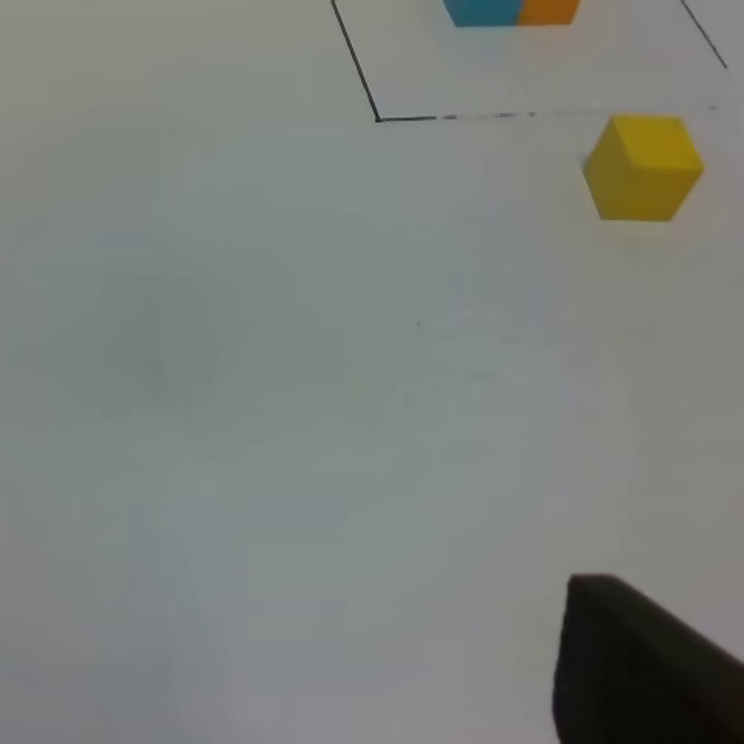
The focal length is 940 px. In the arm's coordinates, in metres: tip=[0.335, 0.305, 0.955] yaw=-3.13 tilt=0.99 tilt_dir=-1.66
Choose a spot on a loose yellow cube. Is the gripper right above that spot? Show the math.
Loose yellow cube: at (642, 166)
Going straight down, the gripper lands: below the picture
Gap right in the picture ≈ 0.223 m
Gap up in the picture ≈ 0.307 m
Picture right, in the arm's axes = (cos(yaw), sin(yaw)) = (cos(-3.13), sin(-3.13)) = (-1.000, -0.012)
Picture up, in the arm's axes = (-sin(yaw), cos(yaw)) = (0.012, -1.000)
Move = gap right * picture right + gap up * picture up = 0.223 * (-1.000, -0.012) + 0.307 * (0.012, -1.000) = (-0.219, -0.310) m
Goal = tip + move = (0.335, 0.305) + (-0.219, -0.310) = (0.116, -0.005) m
Length of the move = sqrt((-0.219)^2 + (-0.310)^2) = 0.380 m
Lined up (within 0.02 m)? 0.380 >= 0.02, so no
